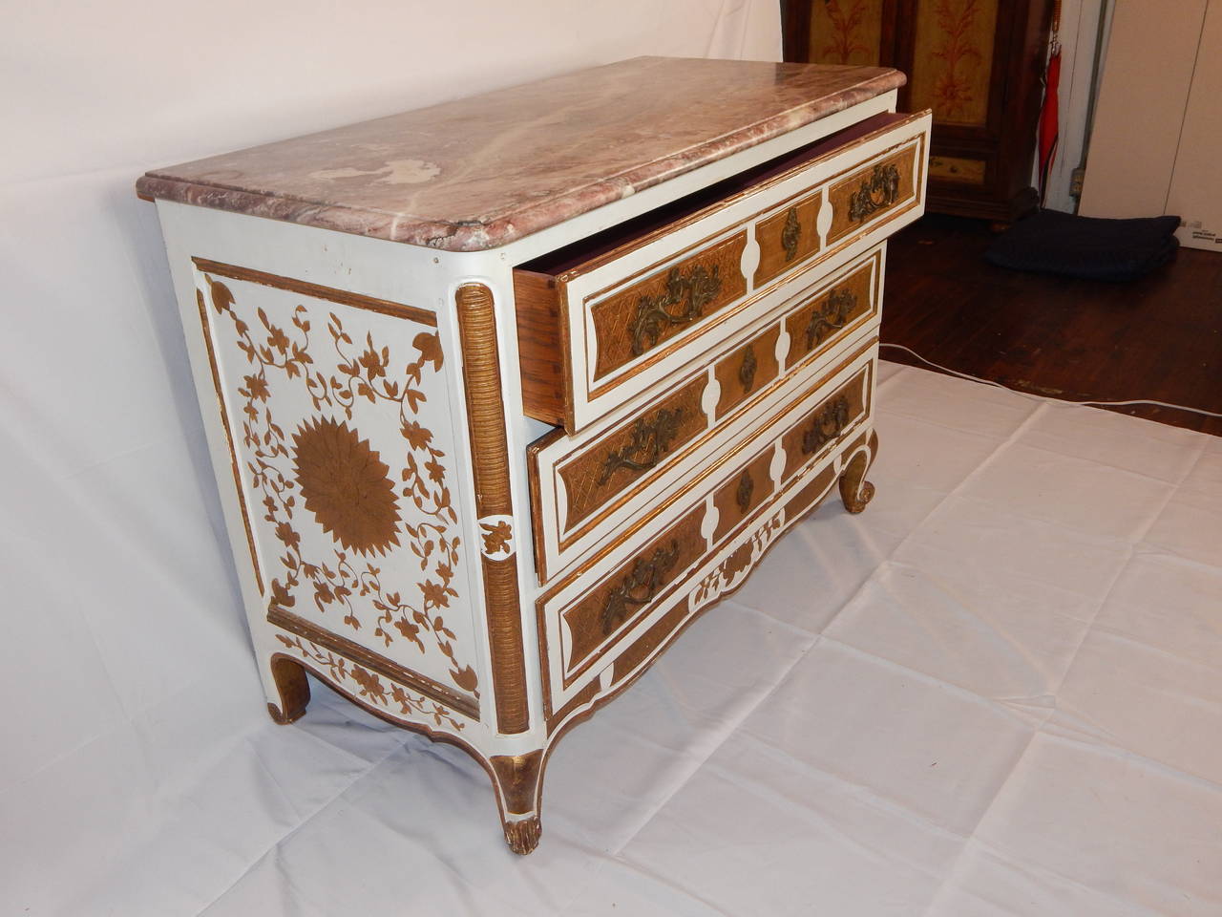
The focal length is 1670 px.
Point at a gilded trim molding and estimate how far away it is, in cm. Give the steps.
Position in the image: (492, 501)
Edge pixels: (474, 284), (514, 732)
Span in the image = sqrt((514 - 474)^2 + (732 - 284)^2) = 450 px
Real span: about 62.0 cm
Distance = focal length * real span / span in the image = 1670 * 62.0 / 450 = 230.1 cm
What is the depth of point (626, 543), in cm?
258.3
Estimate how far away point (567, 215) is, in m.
2.220
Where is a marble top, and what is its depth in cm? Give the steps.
Position in the image: (520, 149)
Edge pixels: (142, 192), (899, 82)
Span in the image = sqrt((899 - 142)^2 + (192 - 82)^2) = 765 px
Real span: about 114.1 cm
Distance = focal length * real span / span in the image = 1670 * 114.1 / 765 = 249.1 cm
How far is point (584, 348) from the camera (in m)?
2.256
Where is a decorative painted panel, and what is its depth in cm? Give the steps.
Position in the image: (345, 475)
Edge pixels: (275, 276), (448, 706)
Span in the image = sqrt((448 - 275)^2 + (706 - 276)^2) = 463 px
Real span: about 68.9 cm
Distance = focal length * real span / span in the image = 1670 * 68.9 / 463 = 248.5 cm
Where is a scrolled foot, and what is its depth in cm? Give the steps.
Position in the image: (856, 479)
Edge pixels: (850, 511), (872, 435)
Span in the image = sqrt((872 - 850)^2 + (511 - 435)^2) = 79 px
Real span: about 16.7 cm
Distance = focal length * real span / span in the image = 1670 * 16.7 / 79 = 353.0 cm
